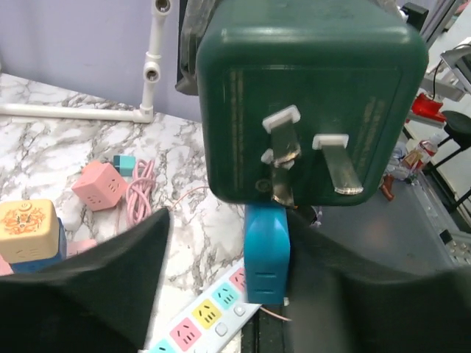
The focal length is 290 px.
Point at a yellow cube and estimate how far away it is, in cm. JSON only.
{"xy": [28, 222], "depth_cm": 33.7}
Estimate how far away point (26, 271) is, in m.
0.38
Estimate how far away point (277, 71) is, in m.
0.07
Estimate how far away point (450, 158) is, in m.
2.42
